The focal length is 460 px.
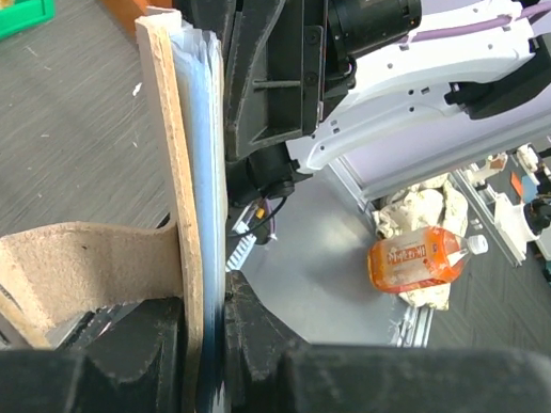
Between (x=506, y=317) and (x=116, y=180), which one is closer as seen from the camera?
(x=116, y=180)

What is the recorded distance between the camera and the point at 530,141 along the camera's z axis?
2.711 feet

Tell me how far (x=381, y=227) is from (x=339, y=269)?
0.571 ft

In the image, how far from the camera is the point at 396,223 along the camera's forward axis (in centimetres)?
98.8

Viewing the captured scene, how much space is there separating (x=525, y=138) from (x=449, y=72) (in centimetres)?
48.3

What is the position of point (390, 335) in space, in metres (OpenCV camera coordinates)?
(0.215, 0.247, 0.912)

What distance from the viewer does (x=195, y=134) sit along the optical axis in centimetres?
9.7

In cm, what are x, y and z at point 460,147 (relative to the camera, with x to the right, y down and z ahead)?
(32.8, -10.5, 88.5)

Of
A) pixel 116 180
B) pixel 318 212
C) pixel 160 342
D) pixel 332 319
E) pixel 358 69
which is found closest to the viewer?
pixel 160 342

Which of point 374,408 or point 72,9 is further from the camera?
point 72,9

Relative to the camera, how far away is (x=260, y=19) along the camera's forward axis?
0.178m

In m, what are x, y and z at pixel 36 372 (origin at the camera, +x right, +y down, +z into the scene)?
(-0.017, 0.012, 0.031)

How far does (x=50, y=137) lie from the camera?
1.697 ft

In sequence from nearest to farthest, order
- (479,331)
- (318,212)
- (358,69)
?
(358,69), (318,212), (479,331)

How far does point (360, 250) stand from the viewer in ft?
3.046

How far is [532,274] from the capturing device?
4767mm

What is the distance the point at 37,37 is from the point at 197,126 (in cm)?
56.5

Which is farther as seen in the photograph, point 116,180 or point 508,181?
point 508,181

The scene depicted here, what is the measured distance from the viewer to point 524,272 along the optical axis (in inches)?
183.24

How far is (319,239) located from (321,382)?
814 millimetres

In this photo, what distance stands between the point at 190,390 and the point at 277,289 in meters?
0.626

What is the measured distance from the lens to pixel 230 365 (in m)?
0.083

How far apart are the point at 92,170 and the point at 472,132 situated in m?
0.655
